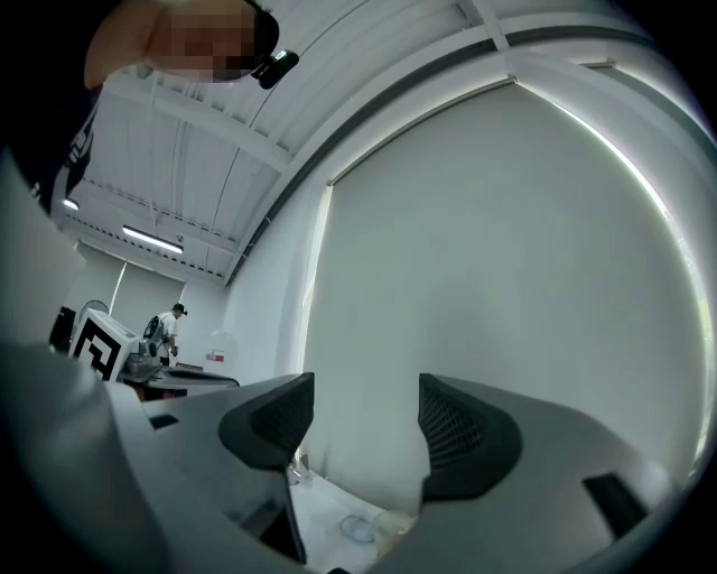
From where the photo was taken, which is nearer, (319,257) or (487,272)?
(487,272)

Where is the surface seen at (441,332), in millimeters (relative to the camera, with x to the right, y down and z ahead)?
(238, 131, 459)

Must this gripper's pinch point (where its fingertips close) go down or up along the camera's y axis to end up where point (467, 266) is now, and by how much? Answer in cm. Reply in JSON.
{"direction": "up", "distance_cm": 11.9}

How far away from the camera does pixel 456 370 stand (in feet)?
1.302

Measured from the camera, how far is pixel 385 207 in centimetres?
78.8

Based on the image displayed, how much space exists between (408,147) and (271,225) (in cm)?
159.4

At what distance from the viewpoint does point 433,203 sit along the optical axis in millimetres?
610

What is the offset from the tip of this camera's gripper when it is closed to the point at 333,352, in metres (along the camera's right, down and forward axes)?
(-0.114, 0.235, 0.612)

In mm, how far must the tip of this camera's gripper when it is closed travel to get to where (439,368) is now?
434

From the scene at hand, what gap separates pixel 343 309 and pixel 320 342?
20.5 cm

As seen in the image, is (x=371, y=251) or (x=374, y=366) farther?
(x=371, y=251)

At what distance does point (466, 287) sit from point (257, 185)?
2.166 meters

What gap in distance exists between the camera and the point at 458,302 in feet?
1.487

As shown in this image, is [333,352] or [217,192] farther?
[217,192]

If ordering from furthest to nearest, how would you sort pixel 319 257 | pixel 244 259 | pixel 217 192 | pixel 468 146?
pixel 244 259 > pixel 217 192 > pixel 319 257 > pixel 468 146

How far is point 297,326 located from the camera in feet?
2.668

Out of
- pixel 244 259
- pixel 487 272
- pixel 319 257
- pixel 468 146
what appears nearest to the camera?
pixel 487 272

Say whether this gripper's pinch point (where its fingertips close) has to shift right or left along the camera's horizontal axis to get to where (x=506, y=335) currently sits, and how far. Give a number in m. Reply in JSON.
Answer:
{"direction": "right", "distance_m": 0.378}

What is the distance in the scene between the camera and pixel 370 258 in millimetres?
751

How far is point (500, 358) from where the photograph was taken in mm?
336

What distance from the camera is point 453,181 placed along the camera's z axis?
0.571 meters

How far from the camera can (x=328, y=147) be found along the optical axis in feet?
4.012

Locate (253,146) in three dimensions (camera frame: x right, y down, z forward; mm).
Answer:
(-897, -1190, 1031)

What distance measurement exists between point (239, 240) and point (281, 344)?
8.193 feet

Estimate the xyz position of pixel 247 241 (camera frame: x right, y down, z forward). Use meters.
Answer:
(-1.646, -0.671, 2.143)

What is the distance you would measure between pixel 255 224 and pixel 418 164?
6.458ft

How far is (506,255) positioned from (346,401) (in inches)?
29.32
